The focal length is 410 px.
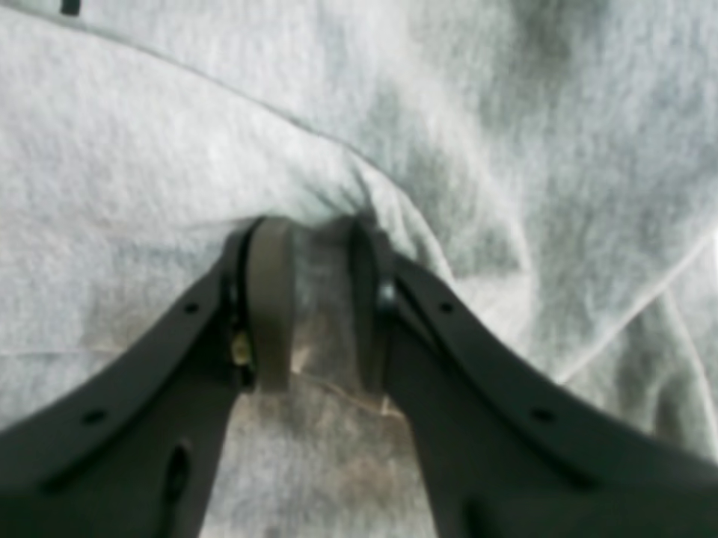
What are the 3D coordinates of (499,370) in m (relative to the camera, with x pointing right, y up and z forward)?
(0.021, -0.016, 0.066)

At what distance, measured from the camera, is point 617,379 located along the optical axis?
113 mm

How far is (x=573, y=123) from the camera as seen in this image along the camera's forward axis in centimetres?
10.8

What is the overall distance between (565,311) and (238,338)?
0.259 feet

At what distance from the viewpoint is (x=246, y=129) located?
0.10 m

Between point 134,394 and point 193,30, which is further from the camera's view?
point 193,30

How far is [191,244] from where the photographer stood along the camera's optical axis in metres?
0.10

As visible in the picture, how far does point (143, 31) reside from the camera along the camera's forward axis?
10.3 centimetres

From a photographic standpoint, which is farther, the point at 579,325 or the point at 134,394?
the point at 579,325

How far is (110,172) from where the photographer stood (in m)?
0.10

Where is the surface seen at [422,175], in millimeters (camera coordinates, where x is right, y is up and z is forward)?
(16, 24, 105)

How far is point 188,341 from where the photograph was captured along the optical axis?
0.226 ft

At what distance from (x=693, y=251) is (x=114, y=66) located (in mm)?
151

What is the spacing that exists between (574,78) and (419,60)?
0.04m

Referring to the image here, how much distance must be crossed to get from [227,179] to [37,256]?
53 mm

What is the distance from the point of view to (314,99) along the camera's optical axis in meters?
0.11

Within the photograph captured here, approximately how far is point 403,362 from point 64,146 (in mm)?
101

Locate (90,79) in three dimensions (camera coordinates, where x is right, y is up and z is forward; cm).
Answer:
(-7.0, 5.0, 10.0)

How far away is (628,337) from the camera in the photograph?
0.11 m

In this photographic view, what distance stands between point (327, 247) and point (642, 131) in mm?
81

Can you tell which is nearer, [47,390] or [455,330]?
[455,330]
